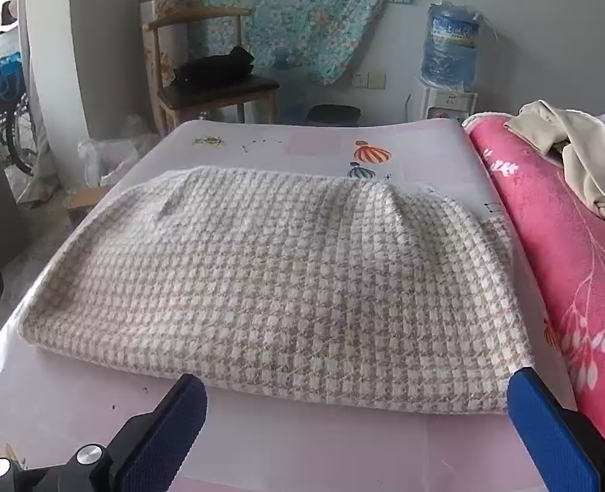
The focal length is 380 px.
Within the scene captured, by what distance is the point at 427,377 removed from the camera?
0.816ft

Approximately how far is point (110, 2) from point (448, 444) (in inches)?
78.05

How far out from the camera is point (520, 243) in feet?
1.315

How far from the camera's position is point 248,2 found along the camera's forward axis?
156.2 cm

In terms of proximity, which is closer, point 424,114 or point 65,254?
point 65,254

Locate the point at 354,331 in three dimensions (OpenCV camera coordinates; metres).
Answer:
(0.038, 0.064, 0.274)

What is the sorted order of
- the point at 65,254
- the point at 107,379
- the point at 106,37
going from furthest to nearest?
the point at 106,37 > the point at 65,254 > the point at 107,379

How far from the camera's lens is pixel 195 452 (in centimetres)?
24.3

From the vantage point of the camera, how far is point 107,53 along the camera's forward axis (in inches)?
55.20

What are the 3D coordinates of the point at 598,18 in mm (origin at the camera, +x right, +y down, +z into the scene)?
(1531, -1311, 1271)

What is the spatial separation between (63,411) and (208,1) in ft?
6.251

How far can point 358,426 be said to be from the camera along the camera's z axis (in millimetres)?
256

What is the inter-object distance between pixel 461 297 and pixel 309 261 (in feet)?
0.445

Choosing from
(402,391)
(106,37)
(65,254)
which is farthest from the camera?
(106,37)

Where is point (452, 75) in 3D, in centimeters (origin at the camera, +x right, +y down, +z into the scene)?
(65.9, -80.1, 150.0)

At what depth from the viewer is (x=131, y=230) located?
0.393 metres

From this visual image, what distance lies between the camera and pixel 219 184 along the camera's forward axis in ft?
1.391

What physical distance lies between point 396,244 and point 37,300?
0.365 meters

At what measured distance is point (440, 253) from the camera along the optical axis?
0.345 metres

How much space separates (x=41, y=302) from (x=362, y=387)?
1.054ft

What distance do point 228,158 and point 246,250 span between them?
0.338 meters

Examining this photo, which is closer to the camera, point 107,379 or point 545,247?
point 107,379

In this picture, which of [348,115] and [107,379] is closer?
[107,379]
